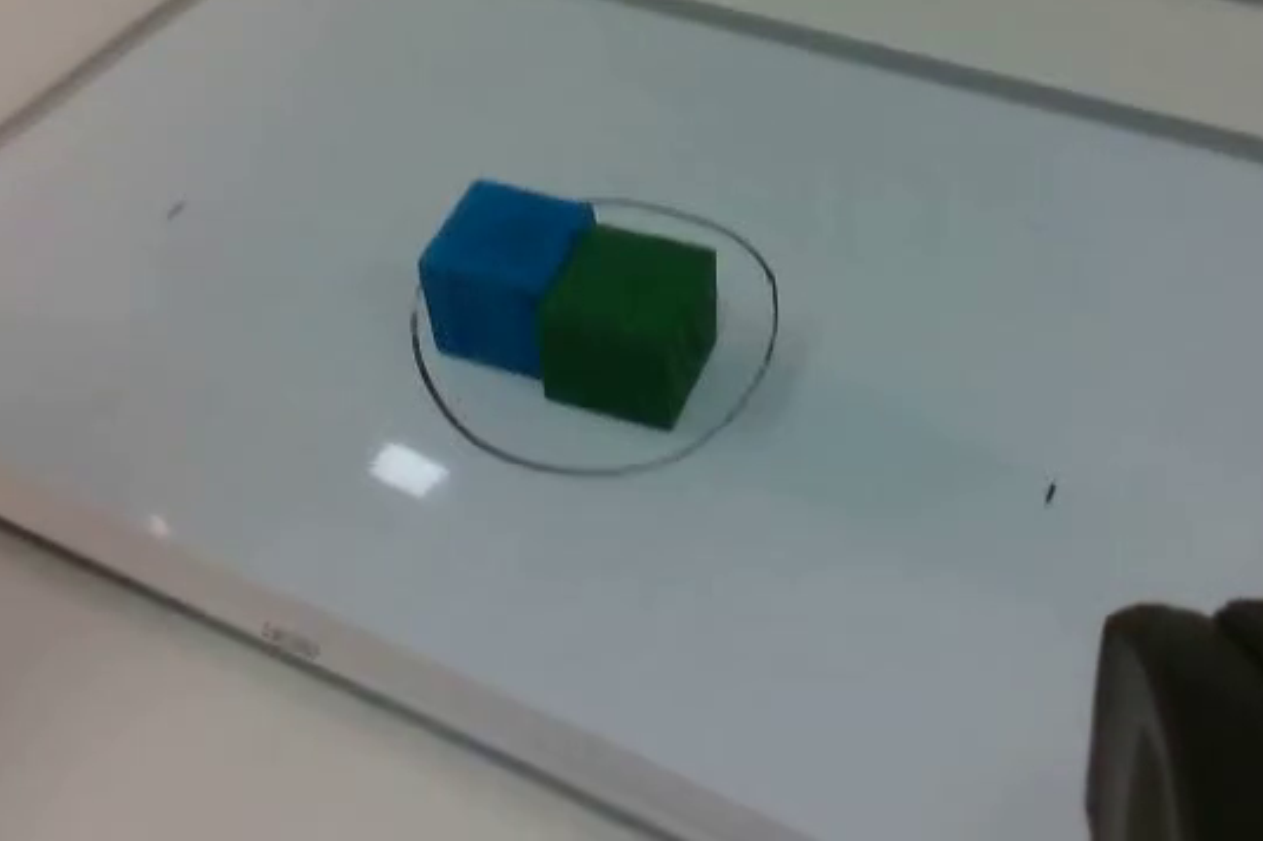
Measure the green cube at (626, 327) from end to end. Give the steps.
Real span ≈ 6.4 cm
Endpoints: (605, 412), (649, 236)
Span in pixels = √((649 - 605)² + (412 - 236)²) = 181 px
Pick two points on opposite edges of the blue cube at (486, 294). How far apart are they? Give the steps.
Real span ≈ 6.5 cm
Endpoints: (464, 357), (524, 191)
Span in pixels = √((524 - 464)² + (357 - 191)²) = 177 px
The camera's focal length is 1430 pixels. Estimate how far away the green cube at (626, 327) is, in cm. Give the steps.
Depth = focal length · real span / span in pixels = 1430 · 6.4 / 181 = 50.6 cm
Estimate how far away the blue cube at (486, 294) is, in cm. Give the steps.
Depth = focal length · real span / span in pixels = 1430 · 6.5 / 177 = 52.5 cm
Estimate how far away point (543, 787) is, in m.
0.417
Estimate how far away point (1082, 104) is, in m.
0.636
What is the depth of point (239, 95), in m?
0.668
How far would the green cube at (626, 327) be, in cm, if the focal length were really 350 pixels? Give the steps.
Depth = focal length · real span / span in pixels = 350 · 6.4 / 181 = 12.4 cm
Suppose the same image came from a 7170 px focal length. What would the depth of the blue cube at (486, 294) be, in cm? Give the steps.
Depth = focal length · real span / span in pixels = 7170 · 6.5 / 177 = 263.3 cm
